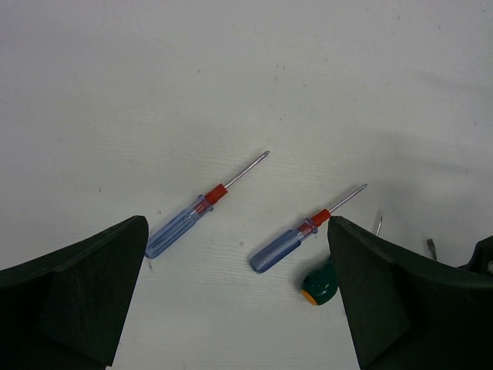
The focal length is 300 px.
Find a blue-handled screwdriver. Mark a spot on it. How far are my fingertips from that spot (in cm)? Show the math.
Where the fingertips would meet: pixel (236, 222), depth ≈ 14.9 cm
Blue-handled screwdriver: pixel (291, 239), depth ≈ 31.7 cm
Ahead = object depth - fingertip depth = 31.7 - 14.9 = 16.8 cm
Right of the fingertips ≈ 5.1 cm
Down from the fingertips ≈ 3.6 cm
Distance = sqrt(ahead^2 + right^2 + down^2) = sqrt(16.8^2 + 5.1^2 + 3.6^2) = 17.9 cm
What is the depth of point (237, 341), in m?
0.32
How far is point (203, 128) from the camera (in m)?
0.31
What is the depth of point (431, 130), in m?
0.37
